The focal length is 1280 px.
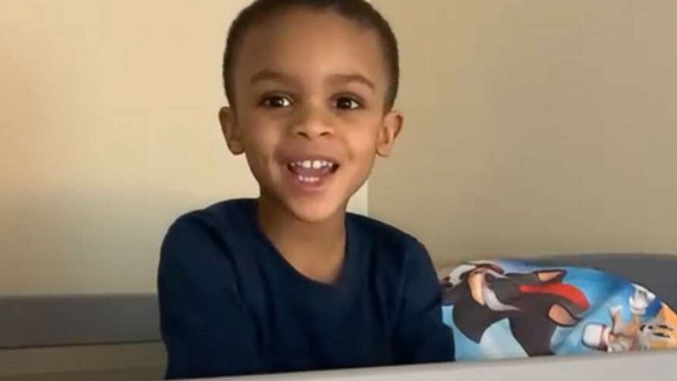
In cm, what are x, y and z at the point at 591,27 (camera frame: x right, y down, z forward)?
(27, -17, 136)

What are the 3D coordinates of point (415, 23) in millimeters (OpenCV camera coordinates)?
(97, -209, 1608)

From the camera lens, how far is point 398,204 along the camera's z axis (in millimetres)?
1633

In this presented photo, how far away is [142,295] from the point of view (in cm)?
133

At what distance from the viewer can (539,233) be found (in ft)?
4.62

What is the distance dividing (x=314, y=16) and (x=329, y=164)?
0.10m

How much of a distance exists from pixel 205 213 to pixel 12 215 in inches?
22.0

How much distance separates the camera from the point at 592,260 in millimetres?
1215

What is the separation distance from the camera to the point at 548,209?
1.40 meters

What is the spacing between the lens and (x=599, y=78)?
53.0 inches

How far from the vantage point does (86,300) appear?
1269mm

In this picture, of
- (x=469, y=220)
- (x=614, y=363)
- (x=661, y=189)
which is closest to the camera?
(x=614, y=363)

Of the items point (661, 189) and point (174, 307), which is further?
point (661, 189)

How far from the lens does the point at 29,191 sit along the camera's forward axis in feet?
4.62

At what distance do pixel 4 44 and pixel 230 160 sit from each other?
0.33 meters

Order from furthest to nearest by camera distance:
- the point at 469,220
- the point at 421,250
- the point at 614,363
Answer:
1. the point at 469,220
2. the point at 421,250
3. the point at 614,363

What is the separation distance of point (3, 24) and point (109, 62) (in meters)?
0.13

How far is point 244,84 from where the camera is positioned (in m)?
0.86

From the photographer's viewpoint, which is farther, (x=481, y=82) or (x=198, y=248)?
(x=481, y=82)

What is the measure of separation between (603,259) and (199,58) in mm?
581

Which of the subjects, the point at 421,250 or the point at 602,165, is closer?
the point at 421,250

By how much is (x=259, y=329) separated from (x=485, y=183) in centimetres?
66

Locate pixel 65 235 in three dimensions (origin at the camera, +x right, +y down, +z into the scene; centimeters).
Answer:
(-31, 5, 144)
